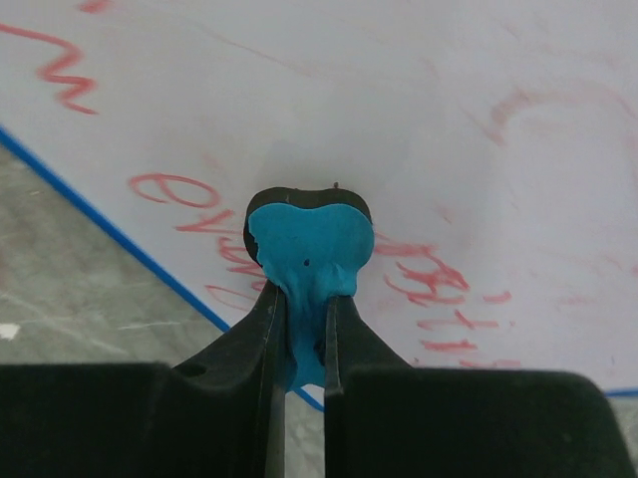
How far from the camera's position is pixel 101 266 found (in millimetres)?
222

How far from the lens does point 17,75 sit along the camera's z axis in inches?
7.77

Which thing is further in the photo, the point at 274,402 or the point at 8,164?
the point at 8,164

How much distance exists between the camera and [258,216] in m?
0.12

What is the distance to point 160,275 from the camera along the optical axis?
232 mm

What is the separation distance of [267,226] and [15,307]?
0.546 ft

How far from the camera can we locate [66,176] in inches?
8.28

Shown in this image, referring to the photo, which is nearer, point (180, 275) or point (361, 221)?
point (361, 221)

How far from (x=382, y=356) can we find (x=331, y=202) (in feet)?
0.17

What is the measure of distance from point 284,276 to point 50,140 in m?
0.15

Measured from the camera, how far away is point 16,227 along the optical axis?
20.7 cm

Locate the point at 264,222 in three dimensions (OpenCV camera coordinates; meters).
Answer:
(-0.015, -0.005, 0.121)

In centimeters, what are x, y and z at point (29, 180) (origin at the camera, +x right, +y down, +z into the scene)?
(-13.7, -2.8, 20.6)

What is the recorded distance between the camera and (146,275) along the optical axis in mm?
229

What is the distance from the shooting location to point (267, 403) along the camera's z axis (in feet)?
0.27

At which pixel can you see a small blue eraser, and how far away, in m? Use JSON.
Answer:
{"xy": [309, 249], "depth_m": 0.123}

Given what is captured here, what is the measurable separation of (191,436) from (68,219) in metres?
0.20

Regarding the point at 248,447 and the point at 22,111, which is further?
the point at 22,111
